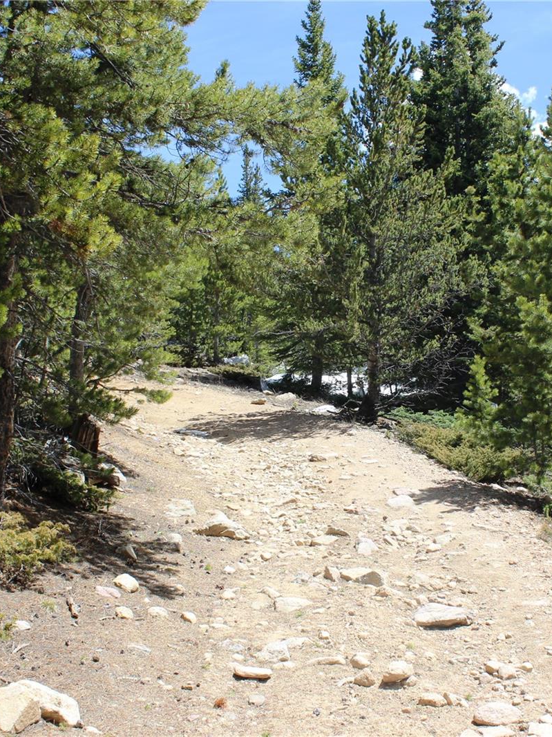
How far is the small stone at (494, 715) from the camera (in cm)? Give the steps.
Endpoints: (473, 715), (521, 715)
Physical size ≈ 35.6 cm
Size in the image = 521 - 473 = 48 px
Focal length ≈ 680 px
Distance from the camera = focal length · physical size / size in the image = 680 · 35.6 / 48 = 504.3 cm
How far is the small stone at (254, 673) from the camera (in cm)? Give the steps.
Endpoints: (232, 671), (272, 675)
Physical size ≈ 31.4 cm
Size in the image = √((272 - 232)² + (675 - 671)²) = 40 px
Distance from the camera = focal length · physical size / size in the image = 680 · 31.4 / 40 = 533.8 cm
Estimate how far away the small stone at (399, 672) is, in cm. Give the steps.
Endpoints: (382, 673), (414, 672)
Physical size ≈ 25.3 cm
Size in the image = √((414 - 382)² + (673 - 672)²) = 32 px
Distance from the camera = focal length · physical size / size in the image = 680 · 25.3 / 32 = 537.6 cm
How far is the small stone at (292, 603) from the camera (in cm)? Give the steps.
Endpoints: (273, 603), (311, 603)
Physical size ≈ 39.0 cm
Size in the image = 311 - 273 = 38 px
Distance from the camera = focal length · physical size / size in the image = 680 · 39.0 / 38 = 697.9 cm
